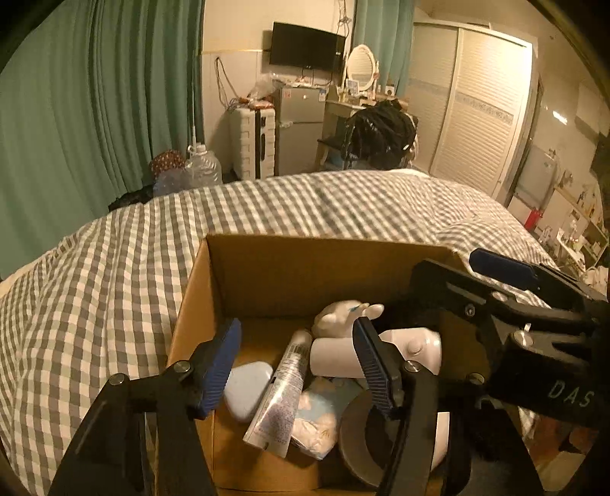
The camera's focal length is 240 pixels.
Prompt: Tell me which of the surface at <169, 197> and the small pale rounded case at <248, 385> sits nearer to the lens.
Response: small pale rounded case at <248, 385>

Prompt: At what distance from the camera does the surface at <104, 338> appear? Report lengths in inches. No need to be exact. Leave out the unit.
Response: 6

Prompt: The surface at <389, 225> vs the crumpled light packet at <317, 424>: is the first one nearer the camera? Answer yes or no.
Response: no

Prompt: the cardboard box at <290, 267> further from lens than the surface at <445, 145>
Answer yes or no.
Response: no

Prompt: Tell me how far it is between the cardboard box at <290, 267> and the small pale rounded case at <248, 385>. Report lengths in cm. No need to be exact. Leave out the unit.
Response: 10

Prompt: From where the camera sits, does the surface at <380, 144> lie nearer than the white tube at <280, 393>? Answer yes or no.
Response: no

